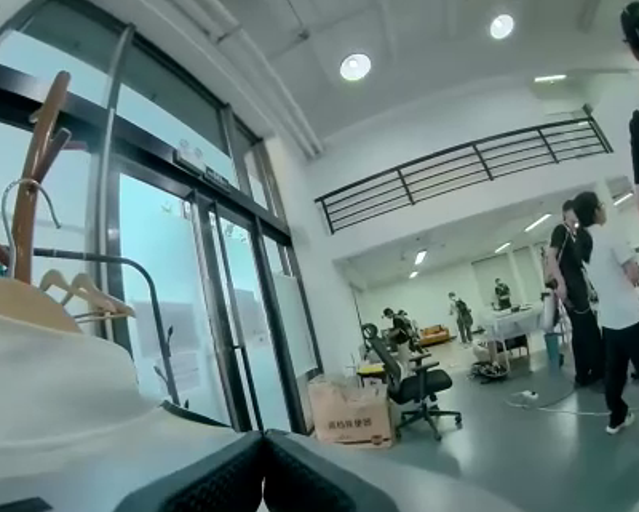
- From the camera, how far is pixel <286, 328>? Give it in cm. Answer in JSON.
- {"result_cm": 249.4}
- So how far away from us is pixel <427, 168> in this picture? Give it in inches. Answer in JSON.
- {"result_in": 172.9}
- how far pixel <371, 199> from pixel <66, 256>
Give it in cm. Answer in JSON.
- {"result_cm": 452.1}
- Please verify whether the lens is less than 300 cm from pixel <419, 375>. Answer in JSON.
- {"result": true}
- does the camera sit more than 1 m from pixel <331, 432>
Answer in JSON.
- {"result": true}
